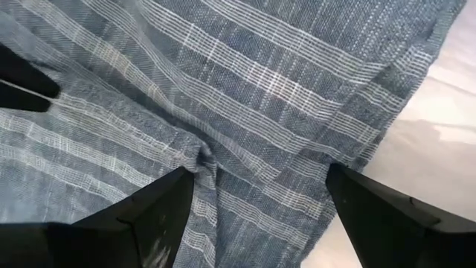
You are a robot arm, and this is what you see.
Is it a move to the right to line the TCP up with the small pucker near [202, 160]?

no

